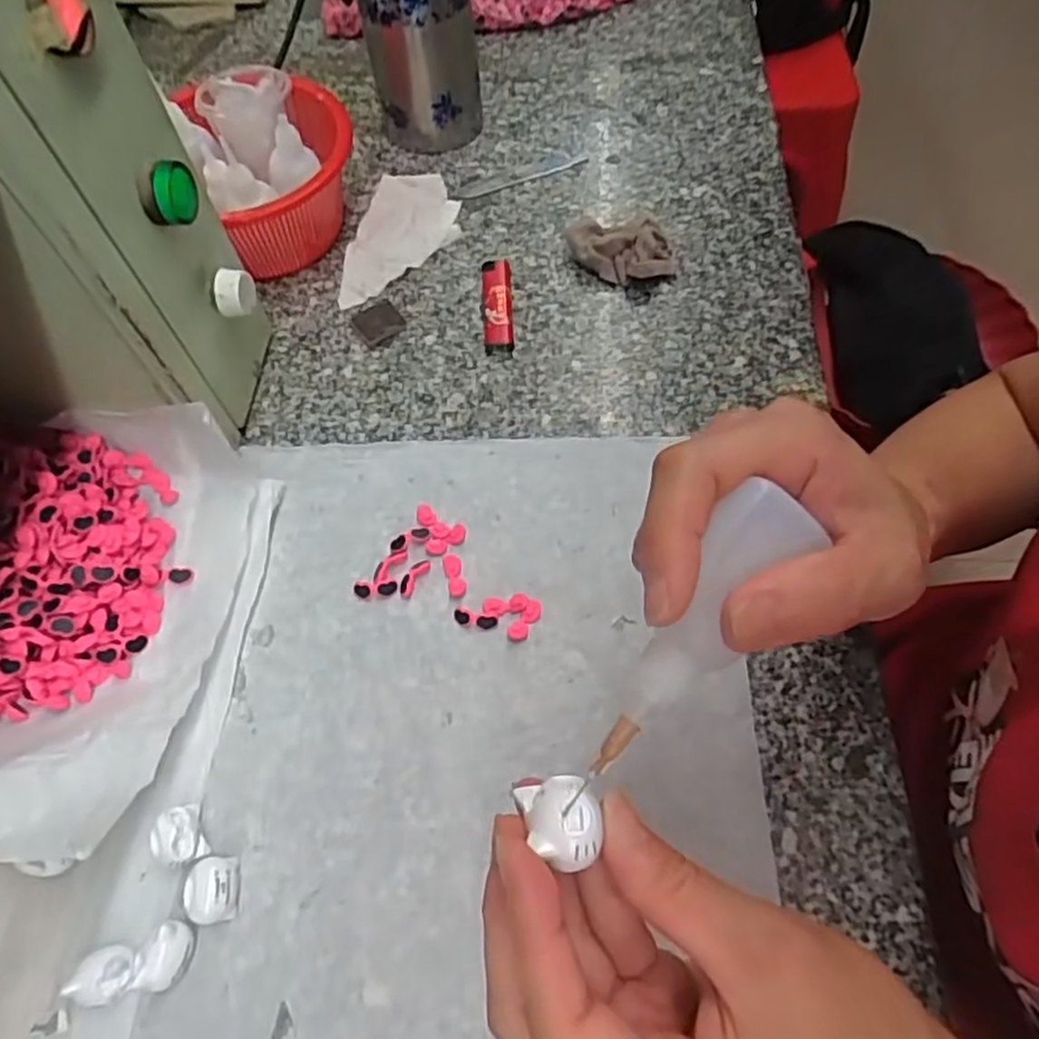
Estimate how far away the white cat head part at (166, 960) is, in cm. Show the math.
Edges: (188, 924), (141, 991)
Physical size ≈ 3.5 cm
Size in pixels = √((188 − 141)² + (991 − 924)²) = 82 px
Focal length ≈ 730 px
Depth = focal length × physical size ÷ size in pixels = 730 × 3.5 ÷ 82 = 31.2 cm
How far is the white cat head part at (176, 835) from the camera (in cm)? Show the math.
Edges: (150, 850), (204, 837)
Physical size ≈ 2.6 cm
Size in pixels = √((204 − 150)² + (850 − 837)²) = 56 px
Depth = focal length × physical size ÷ size in pixels = 730 × 2.6 ÷ 56 = 33.9 cm
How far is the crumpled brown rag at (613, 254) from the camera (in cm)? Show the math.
Edges: (570, 255), (671, 249)
Physical size ≈ 7.0 cm
Size in pixels = √((671 − 570)² + (255 − 249)²) = 101 px
Depth = focal length × physical size ÷ size in pixels = 730 × 7.0 ÷ 101 = 50.6 cm
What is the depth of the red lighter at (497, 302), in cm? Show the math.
Edges: (495, 260), (499, 352)
Physical size ≈ 6.3 cm
Size in pixels = √((499 − 495)² + (352 − 260)²) = 92 px
Depth = focal length × physical size ÷ size in pixels = 730 × 6.3 ÷ 92 = 50.0 cm
